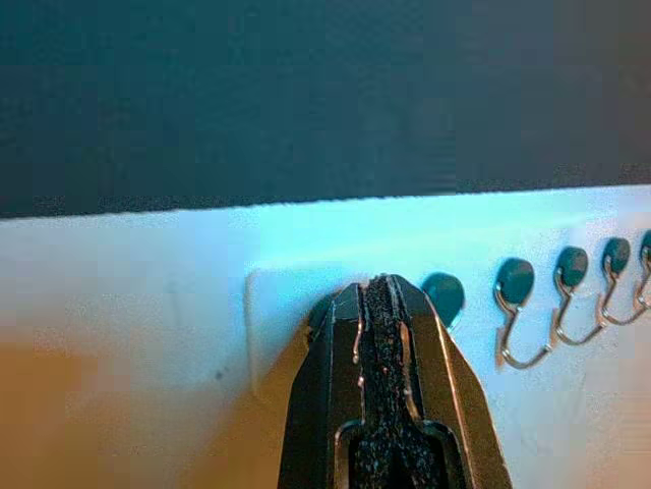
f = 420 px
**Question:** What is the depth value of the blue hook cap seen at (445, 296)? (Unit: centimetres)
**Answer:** 12.7 centimetres

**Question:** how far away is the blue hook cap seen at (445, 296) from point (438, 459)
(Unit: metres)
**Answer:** 0.069 metres

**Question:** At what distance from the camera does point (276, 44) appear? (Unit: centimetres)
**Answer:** 10.6 centimetres

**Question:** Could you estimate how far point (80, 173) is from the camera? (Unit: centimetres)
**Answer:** 8.9 centimetres

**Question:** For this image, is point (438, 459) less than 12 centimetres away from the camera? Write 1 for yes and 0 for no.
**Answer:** 1

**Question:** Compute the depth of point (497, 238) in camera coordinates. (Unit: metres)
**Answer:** 0.134 metres

